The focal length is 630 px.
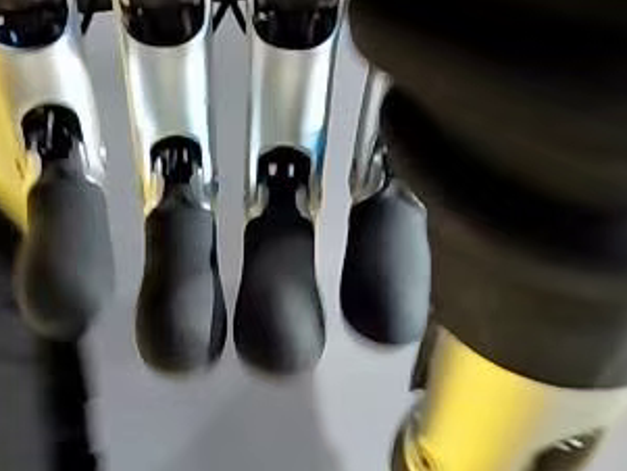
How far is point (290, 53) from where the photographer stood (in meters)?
0.120

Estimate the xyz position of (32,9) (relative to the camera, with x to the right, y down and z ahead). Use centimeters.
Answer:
(-4.8, -3.8, 11.0)

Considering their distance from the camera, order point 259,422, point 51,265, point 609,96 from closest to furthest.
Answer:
1. point 609,96
2. point 51,265
3. point 259,422

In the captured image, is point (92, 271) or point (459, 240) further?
point (92, 271)

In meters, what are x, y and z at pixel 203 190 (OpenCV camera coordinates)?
(-0.024, -0.010, 0.140)

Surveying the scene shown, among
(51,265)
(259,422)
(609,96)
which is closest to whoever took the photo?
(609,96)

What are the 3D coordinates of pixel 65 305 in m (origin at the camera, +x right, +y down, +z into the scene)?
(-0.045, 0.013, 0.110)

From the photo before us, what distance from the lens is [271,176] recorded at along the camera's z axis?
0.452 feet

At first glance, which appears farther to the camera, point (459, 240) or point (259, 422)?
point (259, 422)

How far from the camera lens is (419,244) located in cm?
13.4

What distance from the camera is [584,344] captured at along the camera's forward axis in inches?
2.83

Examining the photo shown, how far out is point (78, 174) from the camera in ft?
0.401

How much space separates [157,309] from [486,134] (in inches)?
3.35

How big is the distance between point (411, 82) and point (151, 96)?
85 millimetres

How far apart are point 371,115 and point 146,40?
0.186ft

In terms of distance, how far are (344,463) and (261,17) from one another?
31.60 inches

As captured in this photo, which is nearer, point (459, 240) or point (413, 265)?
point (459, 240)

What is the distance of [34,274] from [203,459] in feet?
2.421

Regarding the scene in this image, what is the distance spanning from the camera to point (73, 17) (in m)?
0.120

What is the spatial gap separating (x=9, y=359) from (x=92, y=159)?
5.7 cm

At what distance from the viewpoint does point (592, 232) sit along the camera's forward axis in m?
0.064

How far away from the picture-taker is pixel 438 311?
0.265 ft

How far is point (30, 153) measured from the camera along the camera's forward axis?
0.391 feet
